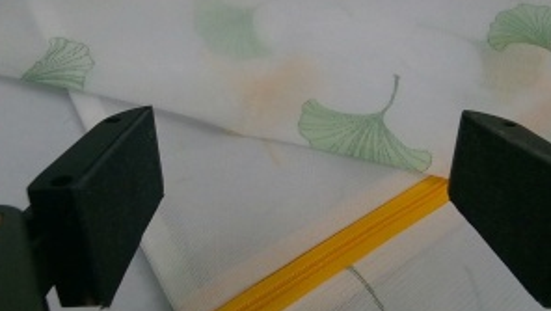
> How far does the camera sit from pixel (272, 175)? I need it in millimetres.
161 mm
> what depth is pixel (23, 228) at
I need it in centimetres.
6.9 cm
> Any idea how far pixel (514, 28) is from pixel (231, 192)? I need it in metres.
0.179 m
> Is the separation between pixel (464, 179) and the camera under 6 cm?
nope
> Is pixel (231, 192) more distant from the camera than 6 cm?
yep
